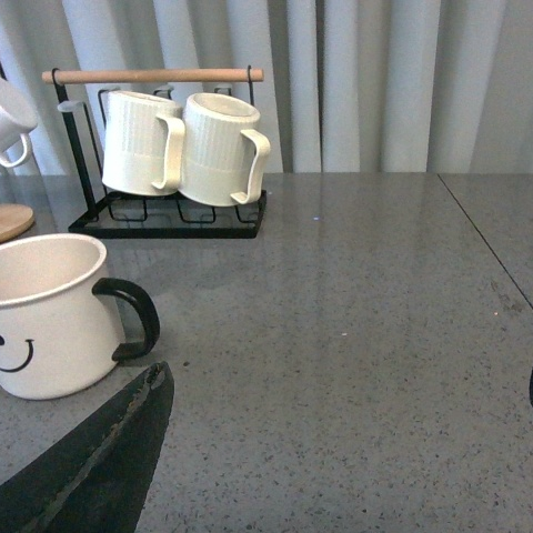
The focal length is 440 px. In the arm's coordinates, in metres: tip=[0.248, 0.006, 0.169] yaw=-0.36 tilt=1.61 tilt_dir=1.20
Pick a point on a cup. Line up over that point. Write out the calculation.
Cup: at (39, 315)
Where the gripper would land: below the image
Error right in the image ≈ -0.171 m
Error up in the image ≈ 0.146 m
Image right, in the arm's axes = (cos(yaw), sin(yaw)) = (cos(-0.36), sin(-0.36)) = (0.936, -0.352)
Image up, in the arm's axes = (-sin(yaw), cos(yaw)) = (0.352, 0.936)
Move = error right × image right + error up × image up = -0.171 × (0.936, -0.352) + 0.146 × (0.352, 0.936) = (-0.109, 0.197) m
Target = tip + move = (0.248, 0.006) + (-0.109, 0.197) = (0.139, 0.203) m
Distance to move = √((-0.109)² + 0.197²) = 0.225 m
Already lined up (within 0.02 m)? 0.225 ≥ 0.02, so no
